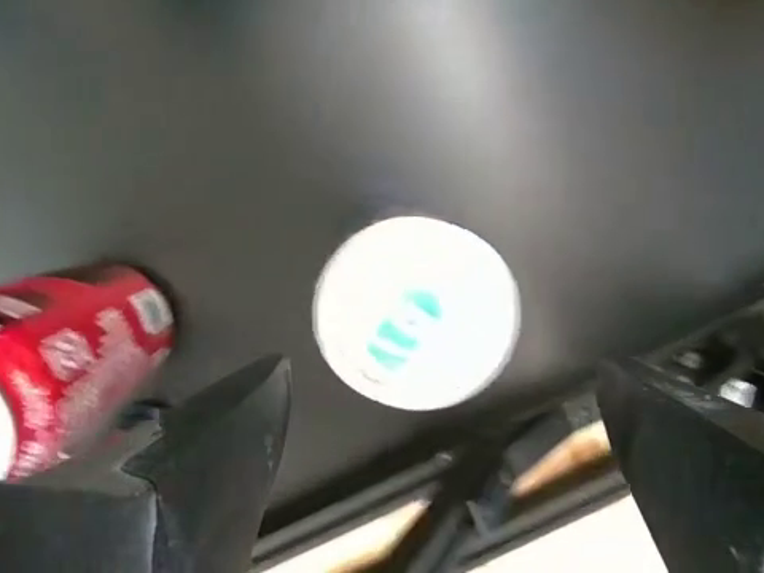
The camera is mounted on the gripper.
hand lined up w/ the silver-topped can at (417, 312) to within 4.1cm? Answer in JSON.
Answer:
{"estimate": true}
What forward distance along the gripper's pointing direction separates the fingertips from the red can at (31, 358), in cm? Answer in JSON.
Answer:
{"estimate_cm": 4.9}
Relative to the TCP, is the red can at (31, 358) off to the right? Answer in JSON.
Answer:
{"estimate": false}
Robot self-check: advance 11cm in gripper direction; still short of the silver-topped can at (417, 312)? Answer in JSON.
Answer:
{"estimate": false}
